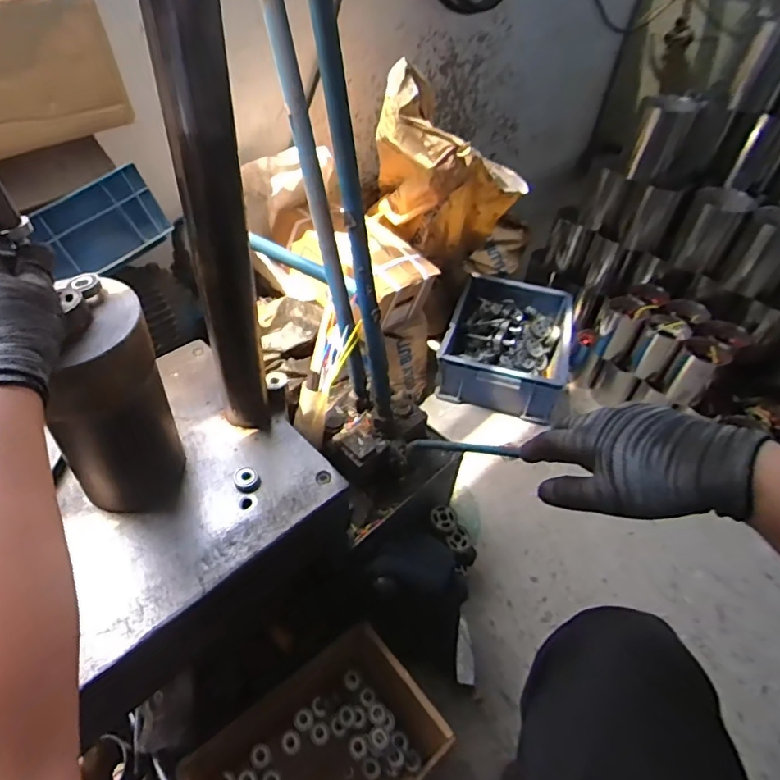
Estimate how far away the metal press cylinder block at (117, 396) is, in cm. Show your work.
Edge pixels: (99, 279), (165, 506)
Real span ~ 27.3 cm
Span in pixels = sqrt((165 - 99)**2 + (506 - 279)**2) = 236 px
Focal length ~ 520 px
Distance = focal length * real span / span in pixels = 520 * 27.3 / 236 = 60.2 cm
